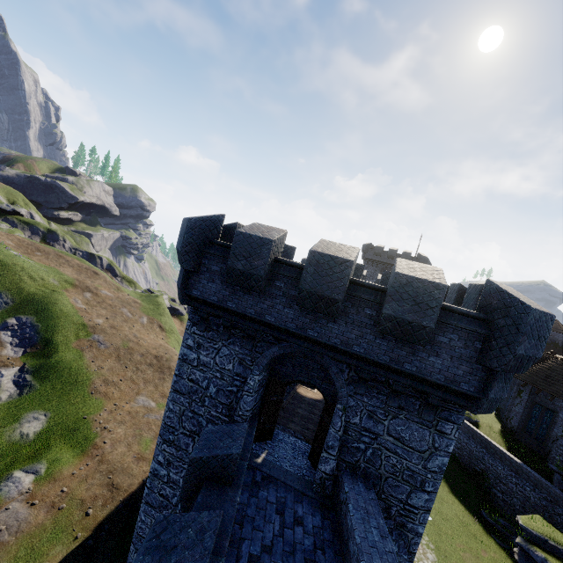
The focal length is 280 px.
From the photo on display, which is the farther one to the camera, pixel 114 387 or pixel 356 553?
pixel 114 387

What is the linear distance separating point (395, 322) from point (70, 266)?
4989 cm

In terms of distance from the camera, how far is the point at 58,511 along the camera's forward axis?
626 inches

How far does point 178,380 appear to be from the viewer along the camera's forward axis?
11062 mm

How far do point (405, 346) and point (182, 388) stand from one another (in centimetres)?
833

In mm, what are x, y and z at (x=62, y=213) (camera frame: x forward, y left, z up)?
(66562, 51898, 16121)

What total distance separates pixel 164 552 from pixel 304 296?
6.28 meters

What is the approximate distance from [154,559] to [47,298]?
38.1 meters

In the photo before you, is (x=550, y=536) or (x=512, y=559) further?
(x=512, y=559)

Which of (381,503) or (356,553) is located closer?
(356,553)

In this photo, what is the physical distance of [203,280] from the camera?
10.2 meters

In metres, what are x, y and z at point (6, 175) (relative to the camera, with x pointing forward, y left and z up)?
(61.00, 59.57, 22.97)

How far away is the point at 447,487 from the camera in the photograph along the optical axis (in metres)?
26.2

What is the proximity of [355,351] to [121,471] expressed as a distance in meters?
19.6

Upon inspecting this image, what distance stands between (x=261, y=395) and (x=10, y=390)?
83.8 ft

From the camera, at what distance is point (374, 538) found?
696cm

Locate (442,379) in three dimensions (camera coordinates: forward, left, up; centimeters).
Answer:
(788, -452, -275)

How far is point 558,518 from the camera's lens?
68.7ft

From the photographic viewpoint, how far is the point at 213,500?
674 cm

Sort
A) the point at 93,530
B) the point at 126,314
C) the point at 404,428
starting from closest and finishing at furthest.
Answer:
the point at 404,428 < the point at 93,530 < the point at 126,314

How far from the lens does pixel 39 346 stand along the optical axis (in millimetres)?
27953

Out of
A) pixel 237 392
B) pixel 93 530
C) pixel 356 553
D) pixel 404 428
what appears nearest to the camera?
pixel 356 553

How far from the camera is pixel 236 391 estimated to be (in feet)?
33.8
